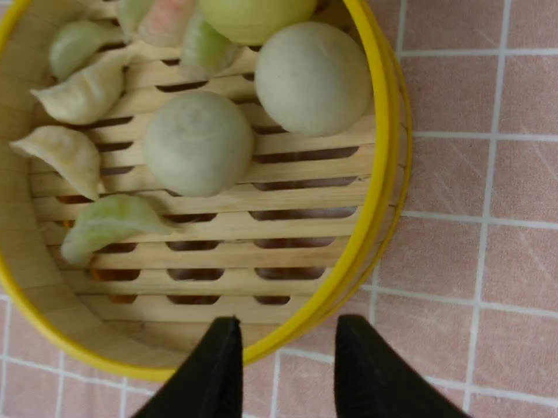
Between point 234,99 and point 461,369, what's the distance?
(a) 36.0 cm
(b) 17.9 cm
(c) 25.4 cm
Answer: b
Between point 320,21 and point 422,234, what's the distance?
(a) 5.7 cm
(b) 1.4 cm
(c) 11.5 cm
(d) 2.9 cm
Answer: c
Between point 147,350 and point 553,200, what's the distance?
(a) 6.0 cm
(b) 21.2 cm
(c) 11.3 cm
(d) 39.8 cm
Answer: b
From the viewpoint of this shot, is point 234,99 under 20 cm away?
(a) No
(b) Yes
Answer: a
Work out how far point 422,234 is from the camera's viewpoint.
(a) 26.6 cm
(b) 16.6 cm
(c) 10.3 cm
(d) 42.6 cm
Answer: a
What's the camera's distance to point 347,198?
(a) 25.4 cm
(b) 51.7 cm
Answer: a
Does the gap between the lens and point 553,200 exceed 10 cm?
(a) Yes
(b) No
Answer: a
